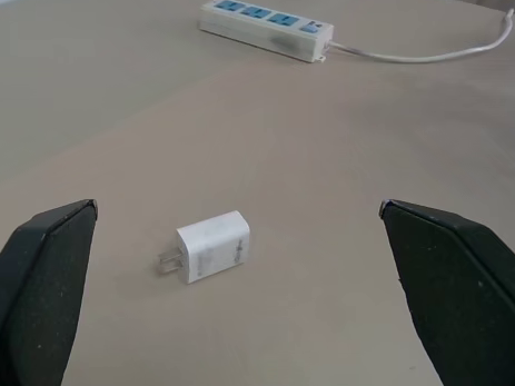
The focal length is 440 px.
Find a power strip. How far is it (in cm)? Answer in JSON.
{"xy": [293, 36], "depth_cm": 54.2}
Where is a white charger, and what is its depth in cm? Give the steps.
Location: (214, 245)
Endpoints: (196, 222), (213, 273)
Span in pixels = sqrt((213 - 196)^2 + (273 - 222)^2) = 54 px
Real span ≈ 3.6 cm
Distance from the camera = focal length * real span / span in pixels = 440 * 3.6 / 54 = 29.3 cm
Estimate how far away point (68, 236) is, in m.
0.084
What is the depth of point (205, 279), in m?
0.295
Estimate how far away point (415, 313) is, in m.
0.089
